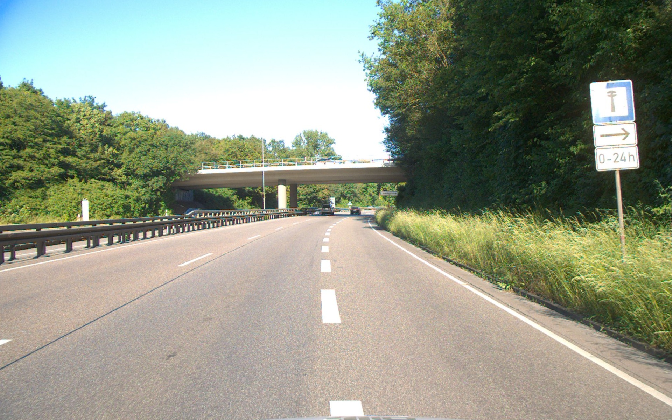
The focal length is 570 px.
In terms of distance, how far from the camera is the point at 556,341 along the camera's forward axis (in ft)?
21.8

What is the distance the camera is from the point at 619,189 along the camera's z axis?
1392 cm

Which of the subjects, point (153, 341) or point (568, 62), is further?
point (568, 62)

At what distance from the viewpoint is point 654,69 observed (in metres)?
12.6

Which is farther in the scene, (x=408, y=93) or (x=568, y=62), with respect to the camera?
(x=408, y=93)

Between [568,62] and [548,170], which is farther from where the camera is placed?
[548,170]

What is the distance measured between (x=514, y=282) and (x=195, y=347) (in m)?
7.01

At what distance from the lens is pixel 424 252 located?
1956 cm

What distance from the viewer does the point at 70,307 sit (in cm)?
825

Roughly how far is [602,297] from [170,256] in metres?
12.5

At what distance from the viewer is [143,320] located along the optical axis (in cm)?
762

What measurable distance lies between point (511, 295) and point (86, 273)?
29.1 ft

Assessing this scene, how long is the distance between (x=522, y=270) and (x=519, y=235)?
907mm

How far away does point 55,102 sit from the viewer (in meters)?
78.3

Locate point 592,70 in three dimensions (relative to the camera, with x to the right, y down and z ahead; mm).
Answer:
(6783, -3518, 15292)

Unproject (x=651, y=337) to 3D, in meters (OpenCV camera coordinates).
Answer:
(3.55, 1.43, 6.48)

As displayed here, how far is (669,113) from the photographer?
1238cm

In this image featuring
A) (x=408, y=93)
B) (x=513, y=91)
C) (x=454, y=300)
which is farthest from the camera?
(x=408, y=93)

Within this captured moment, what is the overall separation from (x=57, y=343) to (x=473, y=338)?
15.5 ft

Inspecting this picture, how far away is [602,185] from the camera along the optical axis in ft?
48.3

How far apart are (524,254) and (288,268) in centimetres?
570

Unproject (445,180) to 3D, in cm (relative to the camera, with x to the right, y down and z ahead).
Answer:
(643, -158, 3505)

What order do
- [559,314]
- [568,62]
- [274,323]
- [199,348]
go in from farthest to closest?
[568,62]
[559,314]
[274,323]
[199,348]
